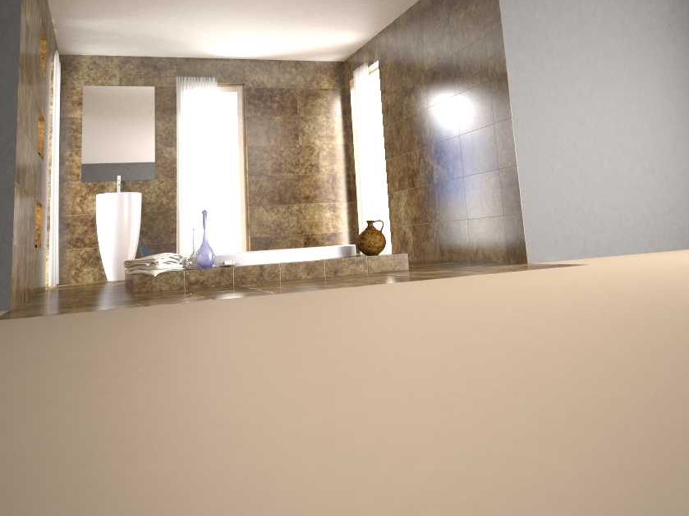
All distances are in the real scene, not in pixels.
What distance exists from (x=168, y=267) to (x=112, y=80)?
3798 millimetres

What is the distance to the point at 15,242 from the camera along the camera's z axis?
14.1 ft

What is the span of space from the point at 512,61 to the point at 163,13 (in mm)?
3408

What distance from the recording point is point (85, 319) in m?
3.20

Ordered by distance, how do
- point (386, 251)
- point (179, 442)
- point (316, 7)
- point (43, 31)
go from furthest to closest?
point (386, 251)
point (316, 7)
point (43, 31)
point (179, 442)

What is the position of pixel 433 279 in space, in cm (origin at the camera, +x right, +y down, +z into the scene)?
(51, 12, 419)

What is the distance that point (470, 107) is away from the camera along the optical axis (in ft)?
19.0

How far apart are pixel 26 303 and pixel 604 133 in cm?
429

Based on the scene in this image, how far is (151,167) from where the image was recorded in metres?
8.08

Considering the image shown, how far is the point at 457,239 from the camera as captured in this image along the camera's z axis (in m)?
6.24

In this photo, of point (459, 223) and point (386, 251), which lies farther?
point (386, 251)

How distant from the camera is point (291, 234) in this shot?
8598 mm

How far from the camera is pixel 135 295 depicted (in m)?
4.74

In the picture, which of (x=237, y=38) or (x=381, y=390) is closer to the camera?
(x=381, y=390)

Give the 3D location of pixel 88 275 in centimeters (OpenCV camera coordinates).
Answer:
(-272, 16, 792)

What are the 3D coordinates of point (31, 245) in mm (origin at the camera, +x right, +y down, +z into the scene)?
(-2229, -103, 5278)

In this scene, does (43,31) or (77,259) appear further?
(77,259)

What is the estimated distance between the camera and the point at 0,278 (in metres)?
4.16

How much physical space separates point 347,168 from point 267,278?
381 centimetres

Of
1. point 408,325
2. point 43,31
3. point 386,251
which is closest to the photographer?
point 408,325

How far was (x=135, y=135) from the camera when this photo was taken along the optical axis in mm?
8016

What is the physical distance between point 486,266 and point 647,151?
1.69 metres

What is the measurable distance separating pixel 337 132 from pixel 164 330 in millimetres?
6508
